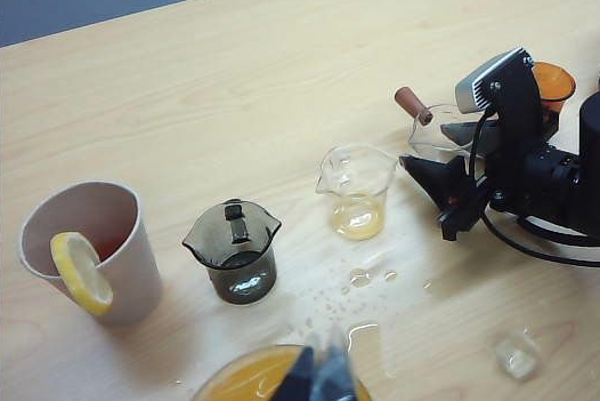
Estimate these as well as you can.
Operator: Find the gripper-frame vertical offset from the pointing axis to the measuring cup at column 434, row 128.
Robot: down 0.132 m
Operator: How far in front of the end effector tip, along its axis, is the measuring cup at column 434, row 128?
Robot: 0.383 m
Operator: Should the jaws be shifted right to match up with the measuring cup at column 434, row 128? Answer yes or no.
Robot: yes
